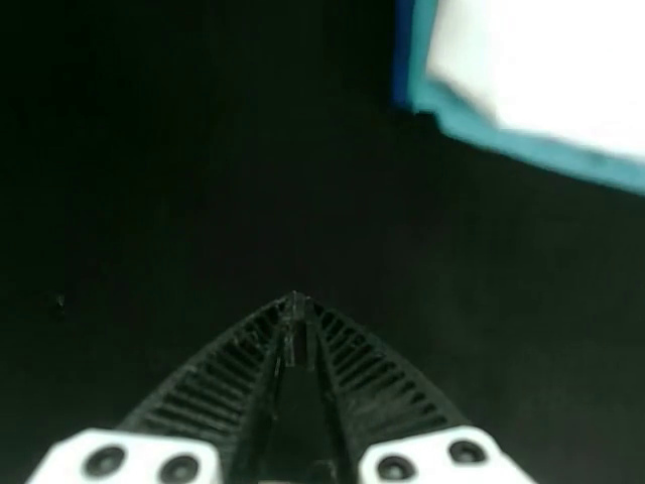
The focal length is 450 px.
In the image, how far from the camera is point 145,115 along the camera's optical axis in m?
0.254

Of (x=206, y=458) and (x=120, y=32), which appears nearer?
(x=206, y=458)

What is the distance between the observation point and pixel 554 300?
25.7 centimetres

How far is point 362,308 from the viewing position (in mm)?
256

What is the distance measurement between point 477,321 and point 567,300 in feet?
0.171

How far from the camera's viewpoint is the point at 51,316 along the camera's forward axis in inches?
10.03

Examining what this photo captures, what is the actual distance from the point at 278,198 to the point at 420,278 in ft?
0.302

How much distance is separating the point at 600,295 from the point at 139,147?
0.271m

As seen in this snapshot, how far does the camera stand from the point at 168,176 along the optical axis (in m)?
0.254

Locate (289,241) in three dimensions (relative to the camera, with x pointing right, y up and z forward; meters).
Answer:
(-0.026, 0.001, 0.256)

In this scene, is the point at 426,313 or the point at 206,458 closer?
the point at 206,458

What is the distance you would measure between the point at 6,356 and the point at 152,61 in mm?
185

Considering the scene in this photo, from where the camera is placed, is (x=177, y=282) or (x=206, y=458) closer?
(x=206, y=458)

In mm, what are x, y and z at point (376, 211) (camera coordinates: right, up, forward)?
(23, 18, 256)

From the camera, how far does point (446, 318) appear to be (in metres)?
0.257

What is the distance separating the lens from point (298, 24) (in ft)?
0.836

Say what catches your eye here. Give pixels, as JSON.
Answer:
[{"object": "white shirt", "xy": [534, 61]}]

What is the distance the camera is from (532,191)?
256 mm
